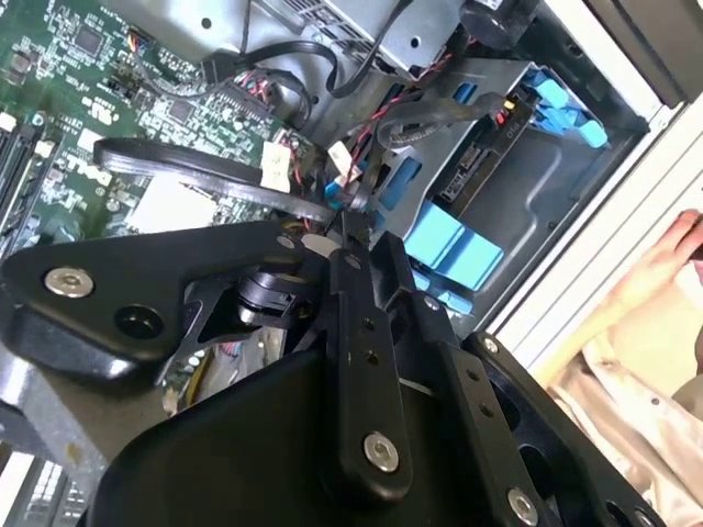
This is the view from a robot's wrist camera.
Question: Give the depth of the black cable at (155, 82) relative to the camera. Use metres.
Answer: 0.263 m

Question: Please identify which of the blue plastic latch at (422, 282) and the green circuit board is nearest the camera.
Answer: the blue plastic latch

